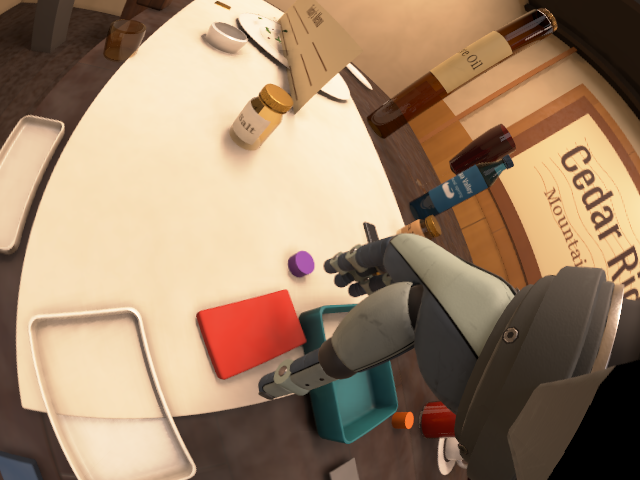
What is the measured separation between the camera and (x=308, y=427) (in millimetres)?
190

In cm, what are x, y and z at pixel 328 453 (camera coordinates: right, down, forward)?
(0.9, 22.5, 18.7)

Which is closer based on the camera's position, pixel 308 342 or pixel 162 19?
pixel 308 342

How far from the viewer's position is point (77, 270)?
0.359ft

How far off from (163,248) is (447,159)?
2.453 meters

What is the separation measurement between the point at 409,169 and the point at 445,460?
918mm

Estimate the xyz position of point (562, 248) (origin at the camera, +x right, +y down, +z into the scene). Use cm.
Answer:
(183.1, 6.4, 118.5)

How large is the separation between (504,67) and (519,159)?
1.217 metres

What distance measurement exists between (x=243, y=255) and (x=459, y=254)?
3.208ft

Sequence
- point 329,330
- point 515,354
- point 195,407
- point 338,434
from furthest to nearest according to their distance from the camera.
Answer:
point 329,330
point 338,434
point 195,407
point 515,354

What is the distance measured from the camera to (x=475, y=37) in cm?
164.0

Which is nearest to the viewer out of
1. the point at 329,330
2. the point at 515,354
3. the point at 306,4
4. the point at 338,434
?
the point at 515,354

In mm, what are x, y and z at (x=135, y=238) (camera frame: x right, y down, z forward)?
(-144, -1, 152)

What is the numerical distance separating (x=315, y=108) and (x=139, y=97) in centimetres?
37.2

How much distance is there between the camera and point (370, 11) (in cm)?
148.8

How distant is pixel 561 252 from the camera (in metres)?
1.188

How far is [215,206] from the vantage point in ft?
0.719

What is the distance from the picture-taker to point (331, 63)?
35.1cm

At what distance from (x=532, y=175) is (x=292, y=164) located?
2125mm

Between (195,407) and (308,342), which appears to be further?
(308,342)

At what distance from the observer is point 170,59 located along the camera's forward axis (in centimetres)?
23.9

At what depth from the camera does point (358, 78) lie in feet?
3.337

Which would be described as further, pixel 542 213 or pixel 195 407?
pixel 542 213
